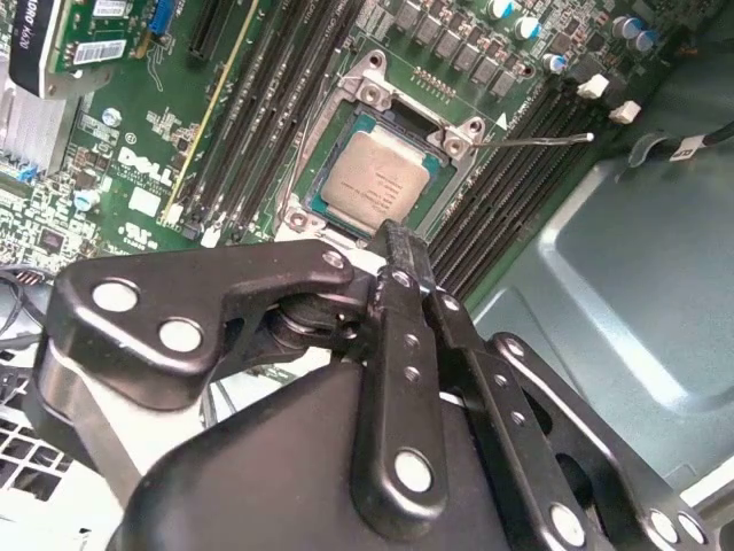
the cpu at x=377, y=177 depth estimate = 22.0 cm
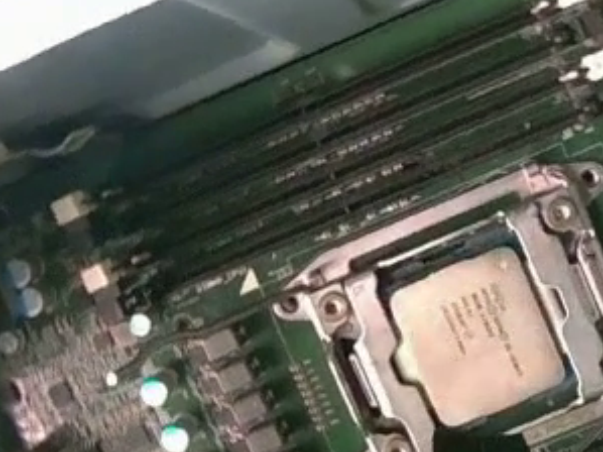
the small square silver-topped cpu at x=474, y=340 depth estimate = 22.4 cm
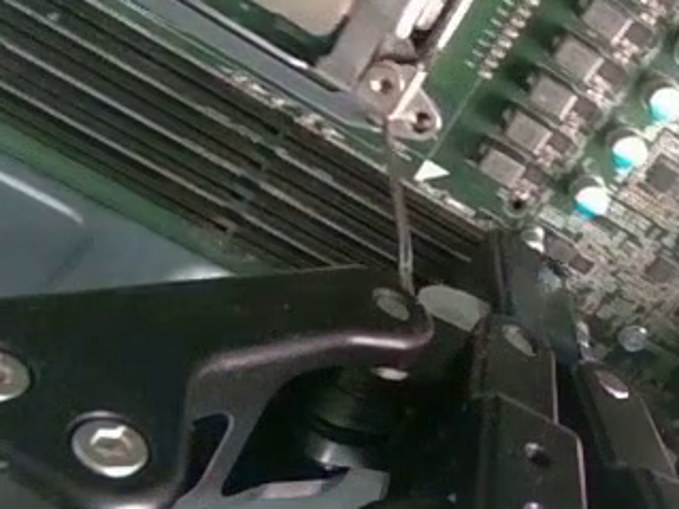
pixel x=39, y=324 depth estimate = 8.2 cm
